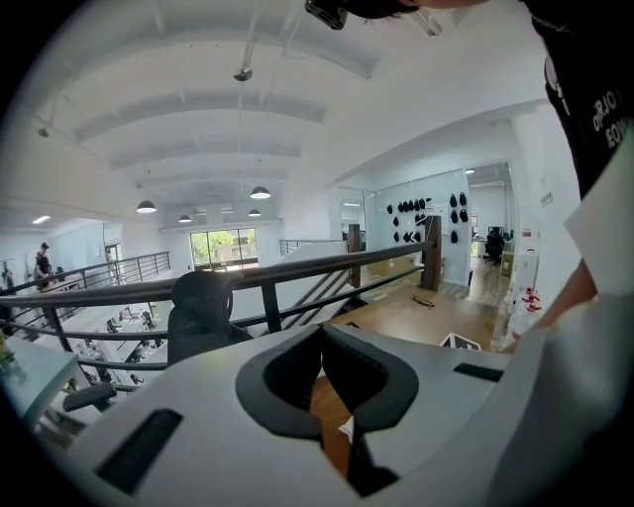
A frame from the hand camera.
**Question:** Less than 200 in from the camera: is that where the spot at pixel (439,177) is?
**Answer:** yep

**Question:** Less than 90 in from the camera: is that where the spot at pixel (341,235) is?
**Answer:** nope

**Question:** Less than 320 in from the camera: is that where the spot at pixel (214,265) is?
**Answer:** yep

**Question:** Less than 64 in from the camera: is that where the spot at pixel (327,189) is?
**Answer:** nope

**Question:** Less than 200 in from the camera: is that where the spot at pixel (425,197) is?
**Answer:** yep

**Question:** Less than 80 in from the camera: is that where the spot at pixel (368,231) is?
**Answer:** nope

